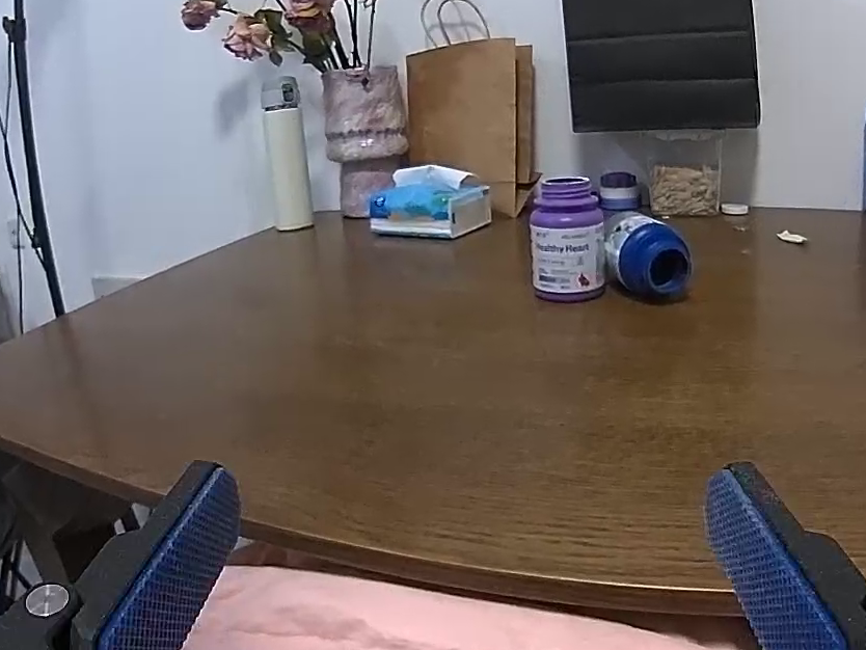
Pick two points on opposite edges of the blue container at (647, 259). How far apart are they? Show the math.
True size ≈ 6.4 cm
Edge pixels: (631, 293), (666, 223)
Size in the image = √((666 − 631)² + (293 − 223)²) = 78 px
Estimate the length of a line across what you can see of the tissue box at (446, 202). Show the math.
True size ≈ 15.8 cm
Edge pixels: (370, 197), (489, 205)
Size in the image = √((489 − 370)² + (205 − 197)²) = 119 px
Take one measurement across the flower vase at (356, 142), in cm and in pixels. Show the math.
True size ≈ 12.6 cm
Edge pixels: (326, 144), (407, 140)
Size in the image = √((407 − 326)² + (144 − 140)²) = 81 px
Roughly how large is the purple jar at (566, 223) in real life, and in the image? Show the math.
True size ≈ 10.3 cm
Edge pixels: (565, 177), (568, 301)
Size in the image = √((568 − 565)² + (301 − 177)²) = 124 px
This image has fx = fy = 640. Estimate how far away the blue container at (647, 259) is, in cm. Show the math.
Distance from the camera = focal length × true size ÷ size in the image = 640 × 6.4 ÷ 78 = 52.5 cm
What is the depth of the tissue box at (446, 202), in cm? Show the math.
Distance from the camera = focal length × true size ÷ size in the image = 640 × 15.8 ÷ 119 = 85.0 cm
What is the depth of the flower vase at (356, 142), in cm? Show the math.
Distance from the camera = focal length × true size ÷ size in the image = 640 × 12.6 ÷ 81 = 99.6 cm
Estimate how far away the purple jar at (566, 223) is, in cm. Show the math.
Distance from the camera = focal length × true size ÷ size in the image = 640 × 10.3 ÷ 124 = 53.2 cm
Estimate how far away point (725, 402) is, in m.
0.34
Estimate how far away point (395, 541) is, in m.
0.26
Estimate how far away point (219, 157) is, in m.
1.19
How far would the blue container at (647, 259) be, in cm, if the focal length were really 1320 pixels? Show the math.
Distance from the camera = focal length × true size ÷ size in the image = 1320 × 6.4 ÷ 78 = 108.3 cm
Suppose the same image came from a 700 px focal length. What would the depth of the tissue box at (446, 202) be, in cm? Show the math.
Distance from the camera = focal length × true size ÷ size in the image = 700 × 15.8 ÷ 119 = 92.9 cm
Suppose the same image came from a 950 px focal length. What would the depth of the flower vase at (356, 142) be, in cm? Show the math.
Distance from the camera = focal length × true size ÷ size in the image = 950 × 12.6 ÷ 81 = 147.8 cm
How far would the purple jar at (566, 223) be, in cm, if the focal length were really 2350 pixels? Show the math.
Distance from the camera = focal length × true size ÷ size in the image = 2350 × 10.3 ÷ 124 = 195.2 cm
